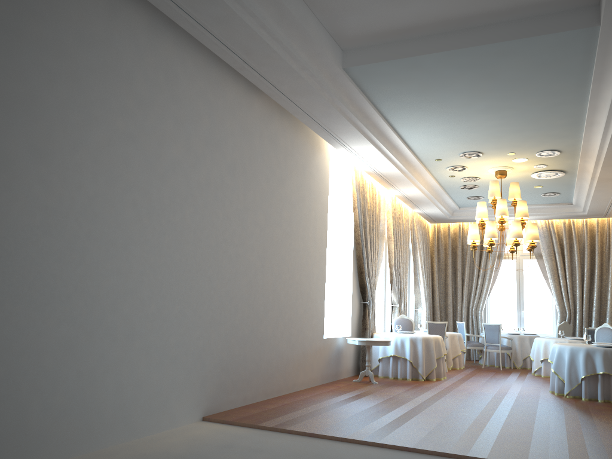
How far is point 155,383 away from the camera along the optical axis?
5264mm

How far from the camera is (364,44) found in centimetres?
665

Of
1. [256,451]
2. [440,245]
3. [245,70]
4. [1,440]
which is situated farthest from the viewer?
[440,245]

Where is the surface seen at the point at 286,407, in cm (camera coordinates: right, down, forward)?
(-25, 227, 677)

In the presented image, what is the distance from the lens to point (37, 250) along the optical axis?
4104mm

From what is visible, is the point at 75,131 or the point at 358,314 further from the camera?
the point at 358,314

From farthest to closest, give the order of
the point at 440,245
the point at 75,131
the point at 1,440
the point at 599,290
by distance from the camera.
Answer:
the point at 440,245 > the point at 599,290 > the point at 75,131 > the point at 1,440

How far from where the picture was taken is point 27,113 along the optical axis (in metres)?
4.06

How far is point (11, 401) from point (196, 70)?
3.87m

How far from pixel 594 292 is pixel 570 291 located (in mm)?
590

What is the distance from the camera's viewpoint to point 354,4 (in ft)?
19.0

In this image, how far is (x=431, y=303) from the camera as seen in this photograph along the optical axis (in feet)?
52.0

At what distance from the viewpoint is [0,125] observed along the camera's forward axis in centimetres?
386

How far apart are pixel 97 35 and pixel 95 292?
89.6 inches

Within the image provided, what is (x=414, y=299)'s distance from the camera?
1520cm

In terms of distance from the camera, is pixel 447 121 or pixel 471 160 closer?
pixel 447 121

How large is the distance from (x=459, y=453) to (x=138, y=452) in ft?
9.36

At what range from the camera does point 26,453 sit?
397 cm

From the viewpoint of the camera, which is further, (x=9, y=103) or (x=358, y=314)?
(x=358, y=314)

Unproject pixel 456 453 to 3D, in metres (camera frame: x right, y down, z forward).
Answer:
(1.37, 2.03, 4.80)

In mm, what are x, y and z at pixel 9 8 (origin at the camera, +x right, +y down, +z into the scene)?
(-2204, -1644, 3945)

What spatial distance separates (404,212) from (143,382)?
9.88m

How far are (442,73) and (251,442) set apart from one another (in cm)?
497
